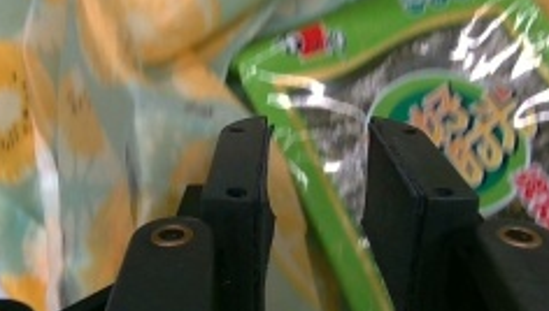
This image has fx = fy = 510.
Input: How far from the camera would you say pixel (x=208, y=119) is in cm? Use a full sentence.
Output: Pixel (x=208, y=119) is at a depth of 13.6 cm.
Input: How far from the camera would you say pixel (x=138, y=182) is in cm? Use a full sentence.
Output: Pixel (x=138, y=182) is at a depth of 12.6 cm.
Input: How far from the camera would you say pixel (x=231, y=242) is in cm? Use a full sentence.
Output: Pixel (x=231, y=242) is at a depth of 8.1 cm.
Input: How far from the camera would you say pixel (x=257, y=186) is in cm? Use a full sentence.
Output: Pixel (x=257, y=186) is at a depth of 8.4 cm.
Input: How far from the camera would you say pixel (x=8, y=302) is in cm? Use a full sentence.
Output: Pixel (x=8, y=302) is at a depth of 6.6 cm.
Input: How far from the camera would you say pixel (x=347, y=277) is in cm? Use a full sentence.
Output: Pixel (x=347, y=277) is at a depth of 13.4 cm.
Input: What distance separates pixel (x=19, y=279) from the camera in cm? Use a full sentence.
Output: The distance between the lens and pixel (x=19, y=279) is 15.2 cm.
Input: What's the spatial distance between pixel (x=208, y=119) and pixel (x=138, y=182) in cm? Use a full sentence.
Output: The straight-line distance between pixel (x=208, y=119) and pixel (x=138, y=182) is 2.5 cm.
